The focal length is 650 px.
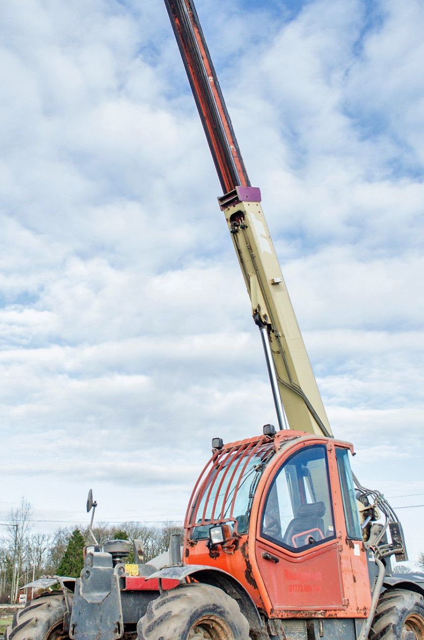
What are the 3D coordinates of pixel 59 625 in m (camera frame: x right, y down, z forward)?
(-1.48, 2.93, 6.36)

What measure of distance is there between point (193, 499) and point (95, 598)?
63.5 inches

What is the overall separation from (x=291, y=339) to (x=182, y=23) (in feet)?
15.1

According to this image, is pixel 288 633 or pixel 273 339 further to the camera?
pixel 273 339

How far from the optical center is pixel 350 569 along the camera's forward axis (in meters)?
6.78

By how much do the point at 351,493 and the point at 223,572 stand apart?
6.76 ft

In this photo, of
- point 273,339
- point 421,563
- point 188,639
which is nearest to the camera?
point 188,639

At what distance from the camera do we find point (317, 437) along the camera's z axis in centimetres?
709

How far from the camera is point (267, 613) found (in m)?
5.95

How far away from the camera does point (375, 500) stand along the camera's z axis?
308 inches

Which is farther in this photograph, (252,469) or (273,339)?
(273,339)

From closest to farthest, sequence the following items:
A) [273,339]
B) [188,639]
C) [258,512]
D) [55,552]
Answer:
[188,639] < [258,512] < [273,339] < [55,552]

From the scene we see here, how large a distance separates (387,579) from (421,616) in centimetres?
49

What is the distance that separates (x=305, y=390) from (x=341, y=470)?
122 cm

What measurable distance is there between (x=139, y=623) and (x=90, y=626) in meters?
1.07

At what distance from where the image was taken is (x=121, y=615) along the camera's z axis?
579cm

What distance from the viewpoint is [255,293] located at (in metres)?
8.56

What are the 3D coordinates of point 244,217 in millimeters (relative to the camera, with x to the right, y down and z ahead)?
(425, -1373, 8609)

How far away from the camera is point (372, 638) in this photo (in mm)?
6906

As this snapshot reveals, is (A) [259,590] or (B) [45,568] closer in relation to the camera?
(A) [259,590]

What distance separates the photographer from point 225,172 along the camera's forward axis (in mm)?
8802

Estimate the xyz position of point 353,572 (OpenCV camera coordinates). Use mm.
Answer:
(1422, 2547, 6800)

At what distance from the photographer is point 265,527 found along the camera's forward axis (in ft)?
20.5
